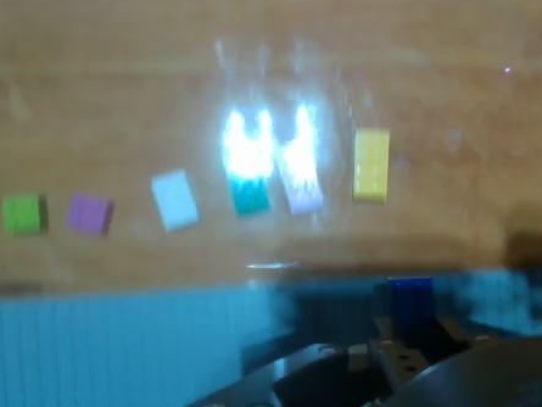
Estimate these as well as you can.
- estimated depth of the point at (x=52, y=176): 11 inches.
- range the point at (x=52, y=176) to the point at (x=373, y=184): 6 inches.
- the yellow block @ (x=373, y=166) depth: 10 inches.
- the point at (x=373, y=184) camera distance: 10 inches.
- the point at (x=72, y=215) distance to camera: 10 inches.
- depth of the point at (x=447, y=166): 10 inches.
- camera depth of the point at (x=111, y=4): 11 inches.
